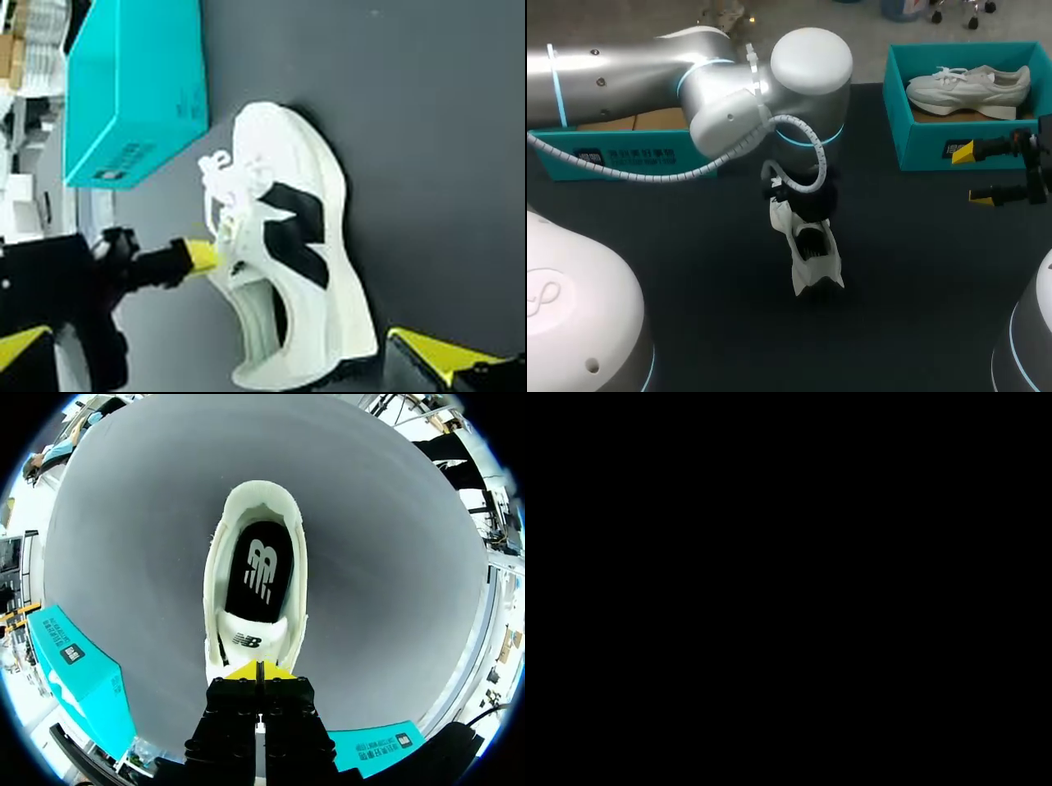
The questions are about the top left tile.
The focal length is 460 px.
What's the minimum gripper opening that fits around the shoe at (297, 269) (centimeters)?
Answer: 11.3 cm
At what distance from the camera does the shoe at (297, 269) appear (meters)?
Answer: 0.368 m
